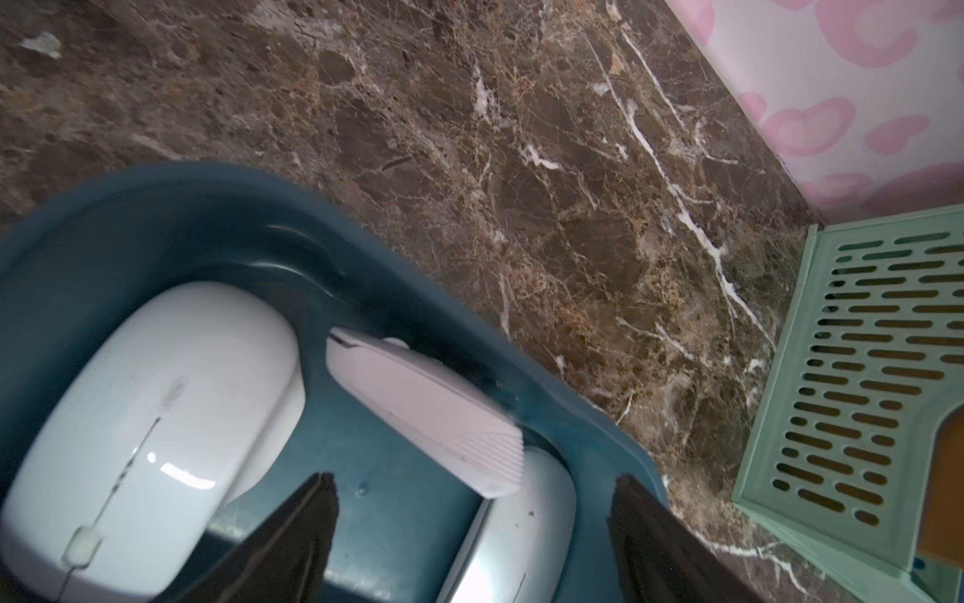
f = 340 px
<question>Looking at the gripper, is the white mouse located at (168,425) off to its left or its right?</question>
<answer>left</answer>
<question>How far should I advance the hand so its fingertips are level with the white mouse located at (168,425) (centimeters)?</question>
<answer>1.8</answer>
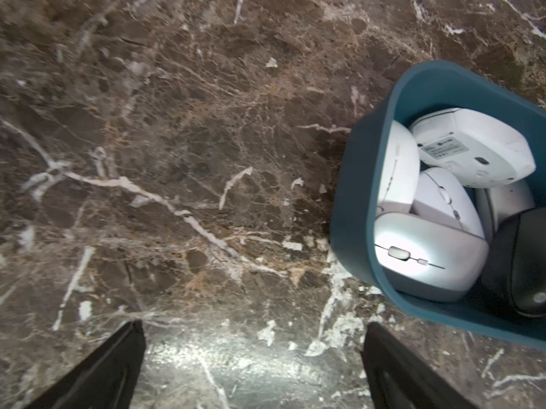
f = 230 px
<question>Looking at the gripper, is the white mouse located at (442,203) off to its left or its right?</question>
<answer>right</answer>
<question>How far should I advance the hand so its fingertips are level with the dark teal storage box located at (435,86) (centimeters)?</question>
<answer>13.0</answer>
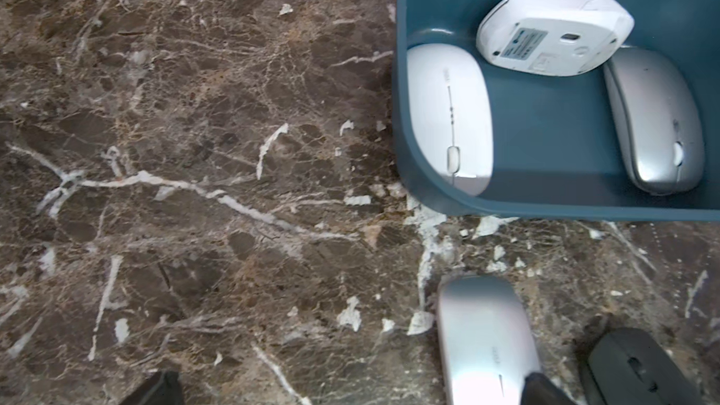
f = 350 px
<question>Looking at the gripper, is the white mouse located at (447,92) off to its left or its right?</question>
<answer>right</answer>
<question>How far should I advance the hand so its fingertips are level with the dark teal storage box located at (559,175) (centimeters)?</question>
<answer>16.9</answer>
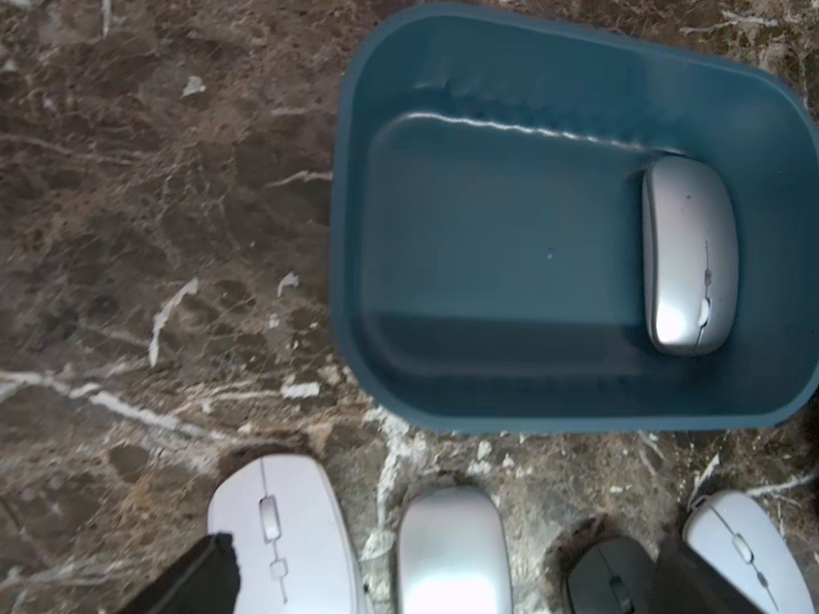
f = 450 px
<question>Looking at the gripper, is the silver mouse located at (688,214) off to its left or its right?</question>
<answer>right</answer>
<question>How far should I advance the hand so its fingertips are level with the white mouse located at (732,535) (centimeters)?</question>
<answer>10.9</answer>
